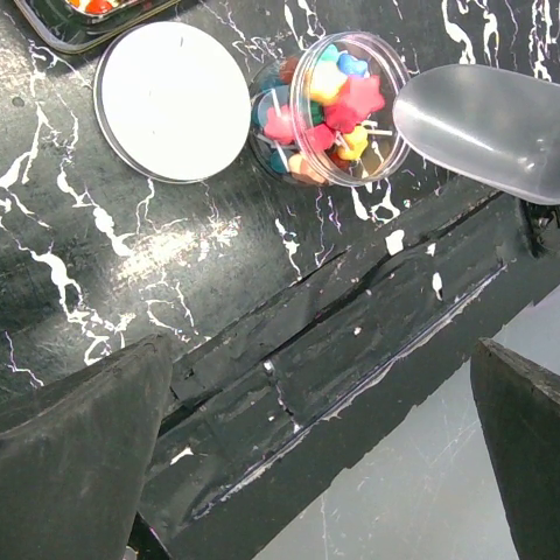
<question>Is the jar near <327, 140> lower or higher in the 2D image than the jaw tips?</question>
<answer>Higher.</answer>
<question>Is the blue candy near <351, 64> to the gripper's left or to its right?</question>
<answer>Right.</answer>
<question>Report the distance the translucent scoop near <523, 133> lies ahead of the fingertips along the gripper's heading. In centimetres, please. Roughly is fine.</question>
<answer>14 cm.</answer>
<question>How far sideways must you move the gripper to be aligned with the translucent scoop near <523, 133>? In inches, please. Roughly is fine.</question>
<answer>Right 4 in.</answer>
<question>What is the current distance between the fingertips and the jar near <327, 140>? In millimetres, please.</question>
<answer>176 mm.</answer>
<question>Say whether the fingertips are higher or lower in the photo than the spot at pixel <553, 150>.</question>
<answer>Lower.</answer>
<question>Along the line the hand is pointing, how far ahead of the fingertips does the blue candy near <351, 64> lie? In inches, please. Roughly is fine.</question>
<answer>8 in.</answer>
